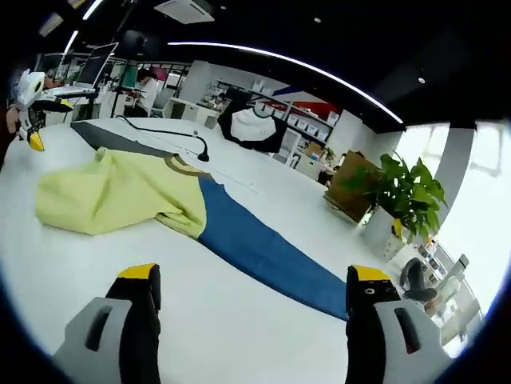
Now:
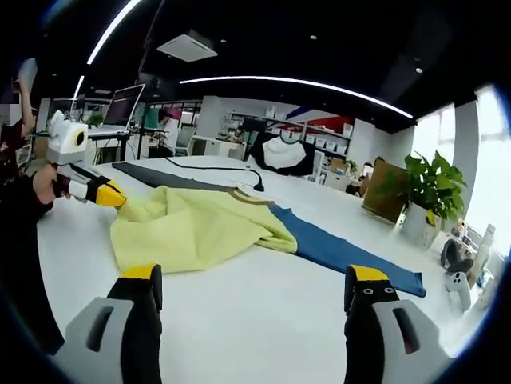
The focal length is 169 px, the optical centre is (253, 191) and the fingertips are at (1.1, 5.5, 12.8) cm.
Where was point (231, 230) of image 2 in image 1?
[136, 198]
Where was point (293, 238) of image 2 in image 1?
[204, 219]
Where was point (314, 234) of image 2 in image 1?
[239, 220]
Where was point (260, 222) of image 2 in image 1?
[169, 195]
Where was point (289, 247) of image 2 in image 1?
[191, 230]
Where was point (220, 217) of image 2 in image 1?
[131, 182]
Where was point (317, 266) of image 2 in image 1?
[215, 257]
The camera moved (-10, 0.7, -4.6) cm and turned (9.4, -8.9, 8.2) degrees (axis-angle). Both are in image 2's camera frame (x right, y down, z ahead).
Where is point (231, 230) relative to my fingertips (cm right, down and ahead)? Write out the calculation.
In image 1: (136, 198)
Lens distortion: too large to triangulate
Depth: about 24.9 cm
Right of the camera = (x - centre x) * depth / focal length = (231 - 253) * 24.9 / 169 = -3.2 cm
Down from the camera = (y - centre y) * depth / focal length = (230 - 191) * 24.9 / 169 = 5.7 cm
From the fingertips = (right, down, depth) - fingertips = (-3.2, 5.7, 24.9) - (1.1, 5.5, 12.8) = (-4.3, 0.2, 12.1) cm
Between the fingers? no
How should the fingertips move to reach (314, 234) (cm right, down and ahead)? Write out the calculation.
In image 1: (239, 220)
Lens distortion: too large to triangulate
Depth: about 33.3 cm
Right of the camera: about 13.0 cm
Down from the camera: about 9.2 cm
From the fingertips = (right, down, depth) - fingertips = (13.0, 9.2, 33.3) - (1.1, 5.5, 12.8) = (11.9, 3.7, 20.5) cm
Between the fingers? no
